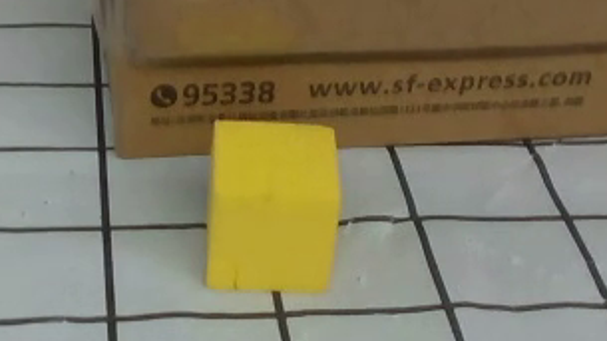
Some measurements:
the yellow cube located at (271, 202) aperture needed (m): 0.037
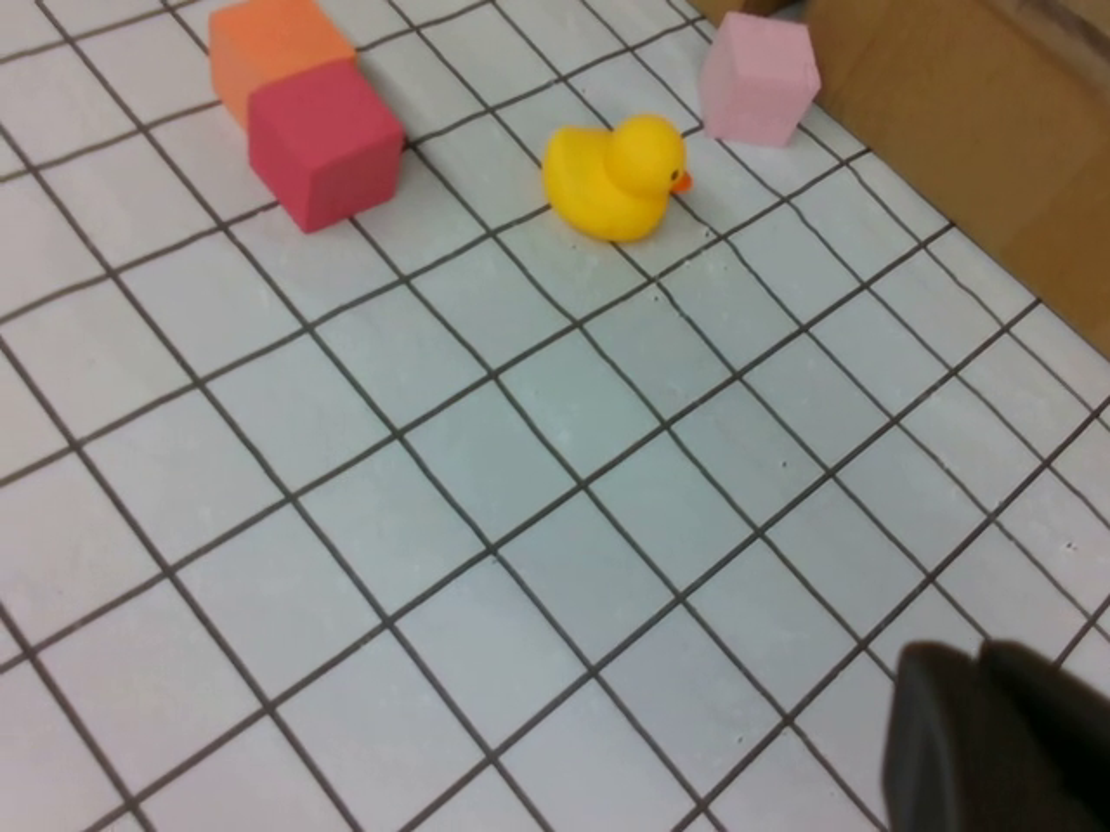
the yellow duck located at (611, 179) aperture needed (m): 0.052
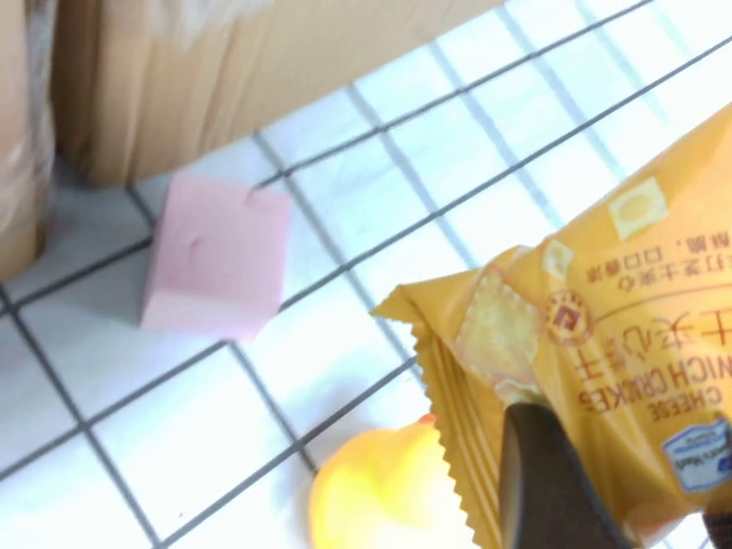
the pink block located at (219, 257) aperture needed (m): 0.037
